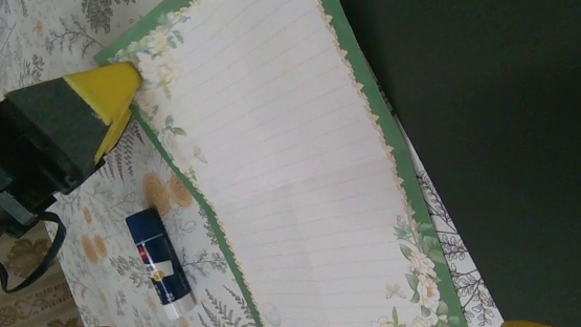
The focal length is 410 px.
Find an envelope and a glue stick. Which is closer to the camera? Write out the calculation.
Envelope: at (511, 114), depth ≈ 15.6 cm
Glue stick: at (160, 262), depth ≈ 34.9 cm
Comparison: 15.6 < 34.9
Answer: envelope
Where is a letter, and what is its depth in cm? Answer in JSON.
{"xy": [281, 147], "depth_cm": 24.0}
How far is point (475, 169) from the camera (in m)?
0.170
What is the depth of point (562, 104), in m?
0.144
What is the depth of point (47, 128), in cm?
23.7
